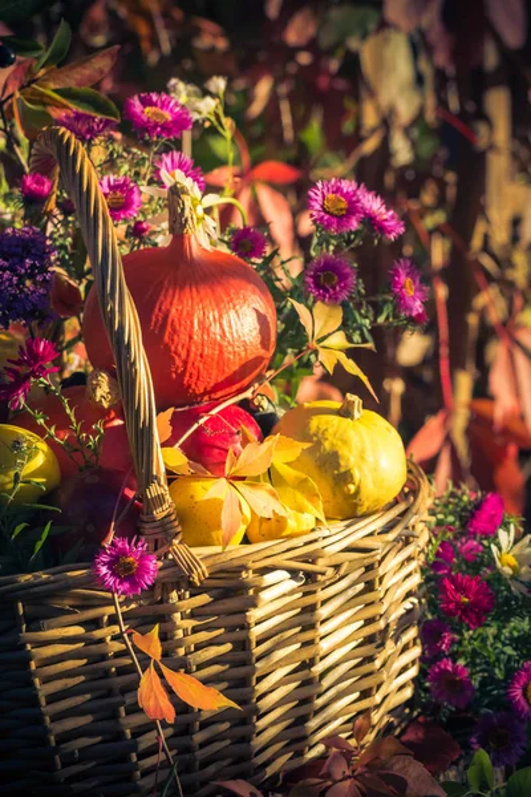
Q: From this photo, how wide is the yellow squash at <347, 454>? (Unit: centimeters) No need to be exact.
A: About 9 centimeters
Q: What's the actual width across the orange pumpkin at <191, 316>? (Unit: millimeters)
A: About 143 millimeters
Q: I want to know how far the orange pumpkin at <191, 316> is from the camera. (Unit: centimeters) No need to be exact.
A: About 95 centimeters
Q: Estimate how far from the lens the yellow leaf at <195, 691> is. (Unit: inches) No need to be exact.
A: About 34 inches
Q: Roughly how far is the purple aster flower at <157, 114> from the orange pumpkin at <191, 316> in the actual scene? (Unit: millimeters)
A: About 188 millimeters
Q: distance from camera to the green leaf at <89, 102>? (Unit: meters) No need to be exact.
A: About 1.05 meters
